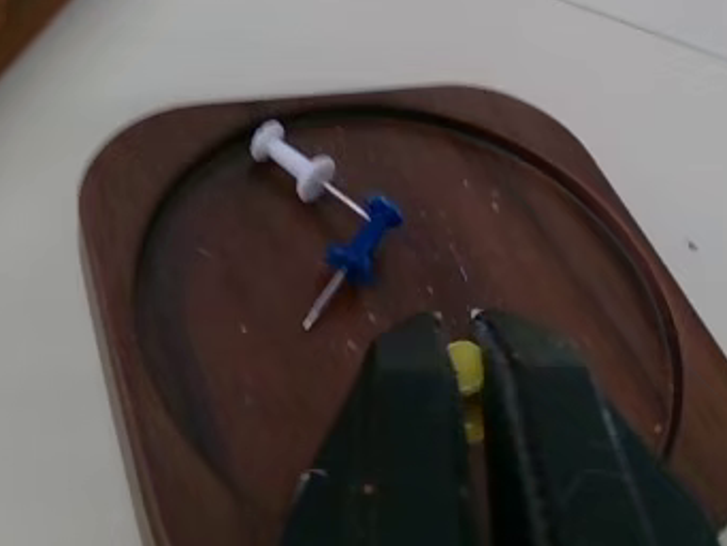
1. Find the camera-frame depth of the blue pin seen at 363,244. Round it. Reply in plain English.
Somewhere near 14 cm.
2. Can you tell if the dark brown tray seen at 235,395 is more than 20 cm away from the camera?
Nope
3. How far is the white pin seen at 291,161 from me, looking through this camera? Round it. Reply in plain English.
Estimated at 14 cm.
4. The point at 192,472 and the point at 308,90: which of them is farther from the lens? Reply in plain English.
The point at 308,90 is farther.
